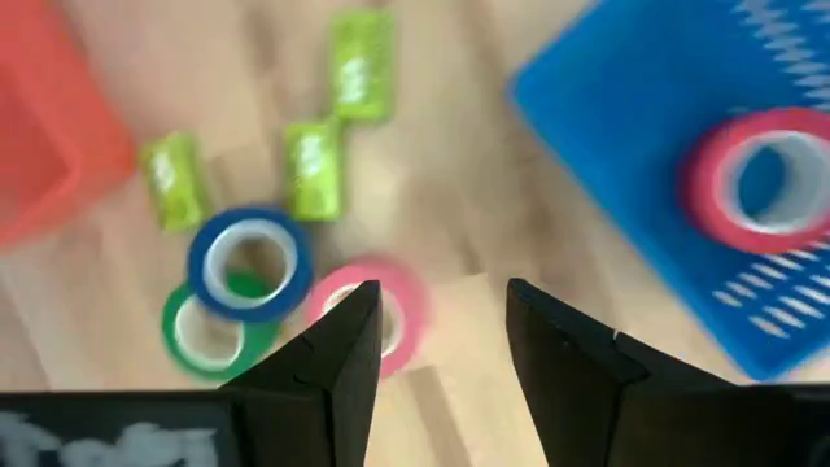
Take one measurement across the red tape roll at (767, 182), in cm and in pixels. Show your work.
True span ≈ 5.9 cm
Edge pixels: (758, 113), (758, 252)
Span in pixels = 252 − 113 = 139 px
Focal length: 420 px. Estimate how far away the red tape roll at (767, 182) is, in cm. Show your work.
Distance = focal length × true span ÷ span in pixels = 420 × 5.9 ÷ 139 = 17.8 cm
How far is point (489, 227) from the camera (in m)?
0.23
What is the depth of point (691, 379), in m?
0.06
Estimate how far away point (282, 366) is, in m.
0.06
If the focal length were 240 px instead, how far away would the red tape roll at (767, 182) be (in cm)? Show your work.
Distance = focal length × true span ÷ span in pixels = 240 × 5.9 ÷ 139 = 10.2 cm
